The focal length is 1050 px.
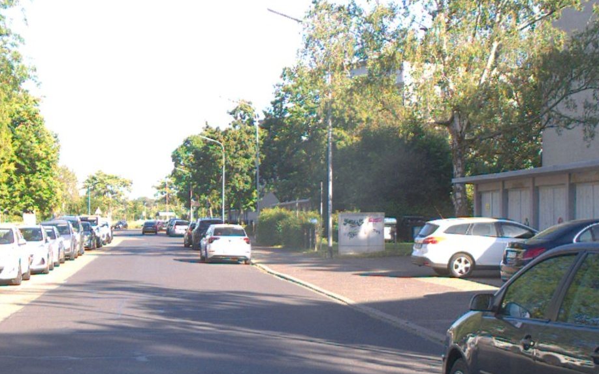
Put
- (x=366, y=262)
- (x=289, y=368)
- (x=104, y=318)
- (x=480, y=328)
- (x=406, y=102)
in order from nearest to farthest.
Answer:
(x=480, y=328) < (x=289, y=368) < (x=104, y=318) < (x=366, y=262) < (x=406, y=102)

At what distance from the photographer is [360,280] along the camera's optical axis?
2688 cm

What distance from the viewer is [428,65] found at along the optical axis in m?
38.8

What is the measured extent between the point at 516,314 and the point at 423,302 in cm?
1326

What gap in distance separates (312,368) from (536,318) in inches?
183

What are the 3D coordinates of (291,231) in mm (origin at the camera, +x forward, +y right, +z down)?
(52620, -431, 2107)

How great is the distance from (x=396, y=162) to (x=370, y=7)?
20477 millimetres

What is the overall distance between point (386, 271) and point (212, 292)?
9286 millimetres

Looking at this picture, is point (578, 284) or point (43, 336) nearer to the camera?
point (578, 284)

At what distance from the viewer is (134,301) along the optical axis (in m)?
19.9

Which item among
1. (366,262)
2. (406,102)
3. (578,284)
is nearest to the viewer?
(578,284)

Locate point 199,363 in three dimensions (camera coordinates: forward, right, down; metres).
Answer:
(11.22, -1.06, 1.80)

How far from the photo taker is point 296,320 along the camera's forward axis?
16.3 m

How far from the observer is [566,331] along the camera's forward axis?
20.3 ft

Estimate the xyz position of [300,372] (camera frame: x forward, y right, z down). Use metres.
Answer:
(10.72, 0.01, 1.79)

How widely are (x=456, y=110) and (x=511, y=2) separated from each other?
654cm

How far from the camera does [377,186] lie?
61973 mm

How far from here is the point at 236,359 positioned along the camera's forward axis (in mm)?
11526

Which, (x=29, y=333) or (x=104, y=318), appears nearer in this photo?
(x=29, y=333)

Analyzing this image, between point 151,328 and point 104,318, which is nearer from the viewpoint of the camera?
point 151,328

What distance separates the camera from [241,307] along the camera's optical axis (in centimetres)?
1882

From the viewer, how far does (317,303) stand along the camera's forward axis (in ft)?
65.1

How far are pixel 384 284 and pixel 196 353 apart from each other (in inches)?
536
